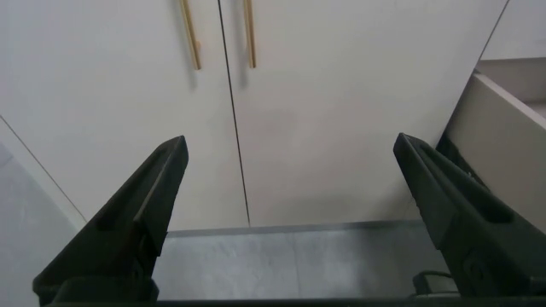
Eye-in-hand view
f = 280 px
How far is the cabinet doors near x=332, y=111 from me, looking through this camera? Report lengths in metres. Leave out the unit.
0.495
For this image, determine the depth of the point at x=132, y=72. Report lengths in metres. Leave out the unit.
0.417
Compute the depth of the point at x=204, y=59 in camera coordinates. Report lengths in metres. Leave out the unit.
0.413
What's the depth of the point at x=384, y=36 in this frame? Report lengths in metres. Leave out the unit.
0.411
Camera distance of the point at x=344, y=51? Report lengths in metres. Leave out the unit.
0.422
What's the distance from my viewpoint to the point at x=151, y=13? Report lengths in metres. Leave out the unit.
0.365
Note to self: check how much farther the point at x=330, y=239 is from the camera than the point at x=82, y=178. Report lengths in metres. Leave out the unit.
0.262
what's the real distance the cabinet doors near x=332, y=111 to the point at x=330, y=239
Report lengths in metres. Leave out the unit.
0.462
